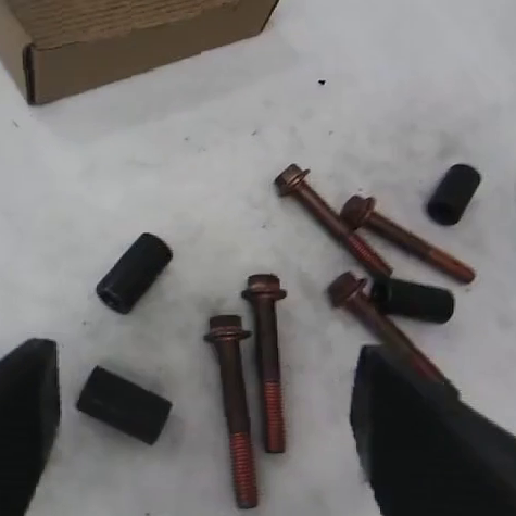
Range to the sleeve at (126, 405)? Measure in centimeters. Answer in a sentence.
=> The camera sees the sleeve at (126, 405) at a depth of 20.6 centimeters.
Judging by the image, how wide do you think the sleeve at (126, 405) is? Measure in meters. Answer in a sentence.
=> The sleeve at (126, 405) is approximately 0.018 meters in width.
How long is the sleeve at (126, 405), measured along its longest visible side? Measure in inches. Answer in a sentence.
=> The maximum extent of the sleeve at (126, 405) is roughly 1.3 inches.
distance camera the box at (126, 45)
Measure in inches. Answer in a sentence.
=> Looking through the camera, the box at (126, 45) is about 10.3 inches away.
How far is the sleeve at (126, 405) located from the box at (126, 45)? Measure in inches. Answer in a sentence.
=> The real-world distance between the sleeve at (126, 405) and the box at (126, 45) is approximately 6.6 inches.
